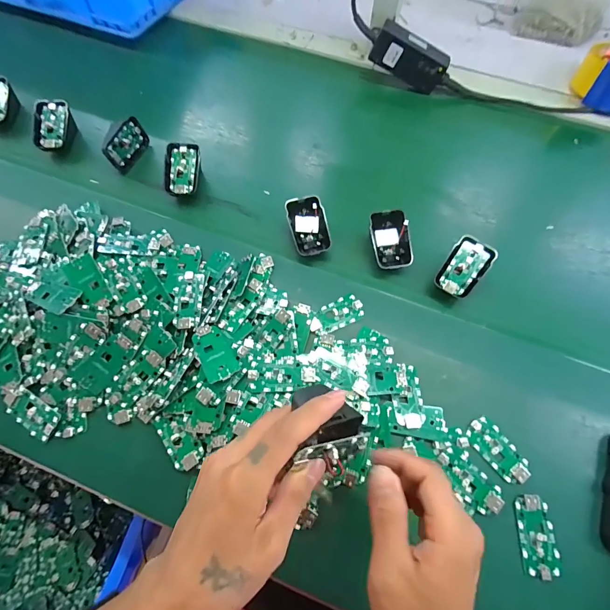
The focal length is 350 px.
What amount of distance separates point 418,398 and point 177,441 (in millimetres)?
243

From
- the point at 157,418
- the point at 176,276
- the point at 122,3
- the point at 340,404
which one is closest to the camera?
the point at 340,404

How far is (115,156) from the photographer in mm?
466

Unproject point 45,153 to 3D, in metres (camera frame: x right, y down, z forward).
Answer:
(-0.372, -0.218, 0.505)

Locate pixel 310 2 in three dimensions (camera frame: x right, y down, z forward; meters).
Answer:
(0.011, -0.596, 0.691)

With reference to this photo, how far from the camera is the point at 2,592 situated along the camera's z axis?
0.563 m

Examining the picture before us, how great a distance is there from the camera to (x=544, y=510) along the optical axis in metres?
0.325

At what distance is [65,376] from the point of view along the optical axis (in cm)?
35.1

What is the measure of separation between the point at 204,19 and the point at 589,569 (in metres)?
0.929

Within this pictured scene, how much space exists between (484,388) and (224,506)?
29.5 cm

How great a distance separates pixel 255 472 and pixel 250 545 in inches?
1.59

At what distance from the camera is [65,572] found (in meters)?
0.578

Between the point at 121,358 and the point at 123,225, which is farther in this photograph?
the point at 123,225

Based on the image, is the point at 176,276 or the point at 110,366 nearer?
the point at 110,366

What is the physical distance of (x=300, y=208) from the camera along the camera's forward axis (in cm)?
42.5

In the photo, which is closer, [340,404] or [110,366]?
[340,404]

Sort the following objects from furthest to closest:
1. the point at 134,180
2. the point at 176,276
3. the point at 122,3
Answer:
the point at 122,3, the point at 134,180, the point at 176,276

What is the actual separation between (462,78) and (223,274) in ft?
1.837

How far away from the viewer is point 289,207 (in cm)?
41.9

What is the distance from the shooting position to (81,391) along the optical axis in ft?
1.151

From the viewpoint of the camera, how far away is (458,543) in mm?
203

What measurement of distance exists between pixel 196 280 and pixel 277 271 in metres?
0.093

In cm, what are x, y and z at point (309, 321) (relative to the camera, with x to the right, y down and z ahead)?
(0.5, 1.8, 38.6)
